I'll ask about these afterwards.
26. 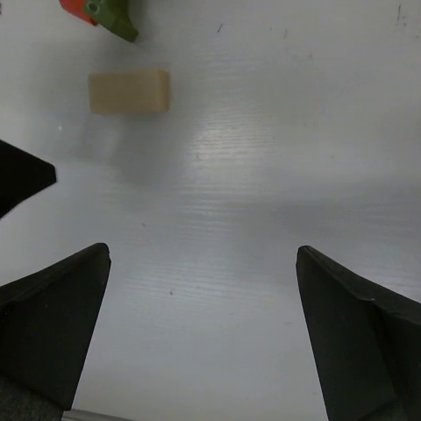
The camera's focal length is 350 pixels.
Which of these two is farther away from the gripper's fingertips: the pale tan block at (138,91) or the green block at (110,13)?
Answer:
green block
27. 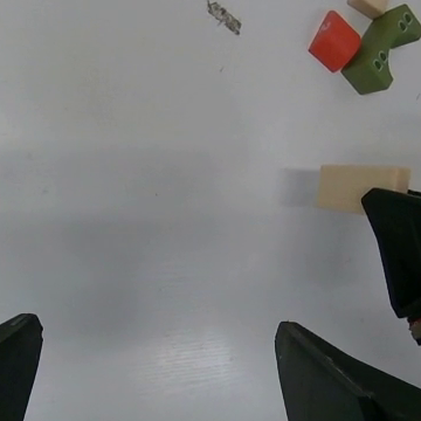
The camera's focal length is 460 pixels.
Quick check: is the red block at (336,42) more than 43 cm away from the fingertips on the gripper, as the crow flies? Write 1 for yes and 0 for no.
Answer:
0
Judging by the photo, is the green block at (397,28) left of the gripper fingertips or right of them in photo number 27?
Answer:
right
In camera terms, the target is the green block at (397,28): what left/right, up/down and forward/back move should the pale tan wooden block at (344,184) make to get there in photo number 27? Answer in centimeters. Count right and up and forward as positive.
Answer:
(6.5, 13.5, 6.1)
